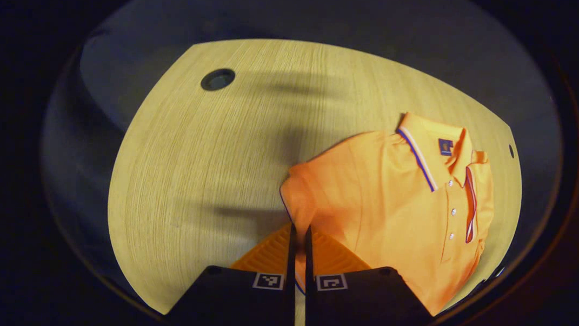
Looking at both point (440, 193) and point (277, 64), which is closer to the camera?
point (440, 193)

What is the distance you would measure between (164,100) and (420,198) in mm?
429

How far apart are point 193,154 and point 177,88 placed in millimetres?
159

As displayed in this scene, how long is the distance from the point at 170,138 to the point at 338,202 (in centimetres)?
23.7

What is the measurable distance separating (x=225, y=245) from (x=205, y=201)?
0.059 m

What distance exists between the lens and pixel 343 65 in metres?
0.248

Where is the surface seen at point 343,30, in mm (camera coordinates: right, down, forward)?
(92, -270, 212)

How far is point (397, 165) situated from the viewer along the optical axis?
0.616 feet

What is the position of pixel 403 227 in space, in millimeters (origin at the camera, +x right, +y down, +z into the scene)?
(140, 94, 167)

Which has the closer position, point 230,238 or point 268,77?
point 230,238

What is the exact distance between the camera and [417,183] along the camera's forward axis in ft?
0.595

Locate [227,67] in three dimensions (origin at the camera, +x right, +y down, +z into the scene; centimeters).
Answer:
(-11.1, -18.4, 24.1)

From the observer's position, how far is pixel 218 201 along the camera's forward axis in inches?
6.97

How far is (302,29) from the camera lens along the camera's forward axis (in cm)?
22.8

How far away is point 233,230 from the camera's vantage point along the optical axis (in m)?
0.168

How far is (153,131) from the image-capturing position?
0.669 ft

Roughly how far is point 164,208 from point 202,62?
29.0cm

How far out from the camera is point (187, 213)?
171 millimetres

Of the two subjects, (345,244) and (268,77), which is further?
(268,77)

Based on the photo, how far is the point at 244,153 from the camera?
19.5cm

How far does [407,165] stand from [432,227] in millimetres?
114
